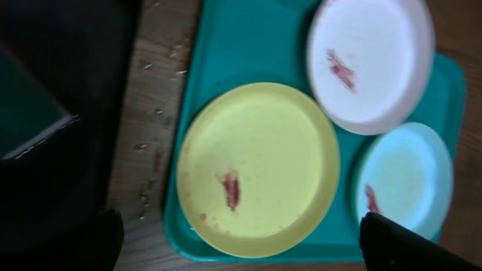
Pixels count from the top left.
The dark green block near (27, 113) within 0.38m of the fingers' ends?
yep
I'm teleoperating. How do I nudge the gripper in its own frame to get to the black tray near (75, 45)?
left: 0.142m, up: 0.051m, forward: 0.149m
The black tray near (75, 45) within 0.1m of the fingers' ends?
nope
